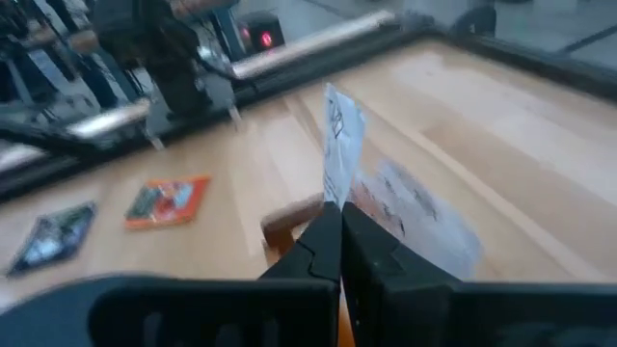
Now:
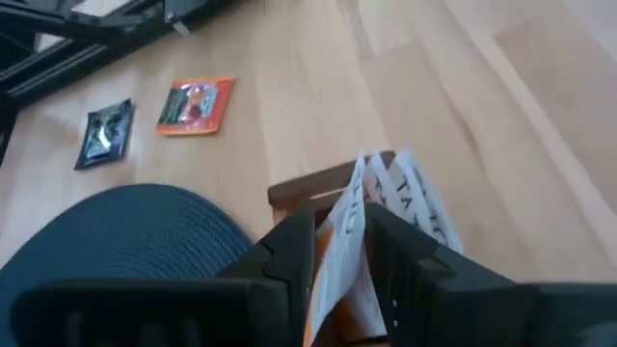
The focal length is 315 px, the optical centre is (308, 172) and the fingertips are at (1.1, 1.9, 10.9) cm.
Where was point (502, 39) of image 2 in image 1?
[427, 132]
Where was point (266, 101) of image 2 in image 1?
[241, 191]
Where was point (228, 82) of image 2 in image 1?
[203, 179]
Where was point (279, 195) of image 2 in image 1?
[273, 225]
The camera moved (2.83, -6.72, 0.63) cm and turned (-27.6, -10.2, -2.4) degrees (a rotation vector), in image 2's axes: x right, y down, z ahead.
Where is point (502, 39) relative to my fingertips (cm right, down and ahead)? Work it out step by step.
Match in image 1: (427, 132)
Lens distortion: small
Corrected for the turn = (427, 132) rotated by (27.6, 10.2, 2.4) degrees = (539, -54)
Parallax in y = -54 - 39 = -93 px
Pixels from centre = -54 - 172 = -226 px
Depth = (focal length * move down - pixels from centre * move ahead) / parallax = (315 * (-6.72) - (-226) * 0.63) / (-93) = (-2116.8 - (-142.38)) / (-93) = -1974.42 / (-93) = 21.2 cm
Right of the camera ≈ 13.2 cm
Down from the camera ≈ -9.1 cm
Offset = (right, down, depth) - fingertips = (13.2, -9.1, 21.2) - (1.1, 1.9, 10.9) = (12.1, -11.0, 10.3) cm
Is that point where the fingertips would close? no
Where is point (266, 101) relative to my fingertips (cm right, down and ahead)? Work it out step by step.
Match in image 1: (241, 191)
Lens distortion: small
Corrected for the turn = (241, 191) rotated by (27.6, 10.2, 2.4) degrees = (298, 30)
Parallax in y = 30 - 101 = -71 px
Pixels from centre = 30 - 172 = -142 px
Depth = (focal length * move down - pixels from centre * move ahead) / parallax = (315 * (-6.72) - (-142) * 0.63) / (-71) = (-2116.8 - (-89.46)) / (-71) = -2027.34 / (-71) = 28.6 cm
Right of the camera = (x - centre x) * depth / focal length = (266 - 308) * 28.6 / 315 = -3.8 cm
Down from the camera = (y - centre y) * depth / focal length = (101 - 172) * 28.6 / 315 = -6.4 cm
Offset = (right, down, depth) - fingertips = (-3.8, -6.4, 28.6) - (1.1, 1.9, 10.9) = (-4.9, -8.3, 17.7) cm
Is that point where the fingertips would close? no
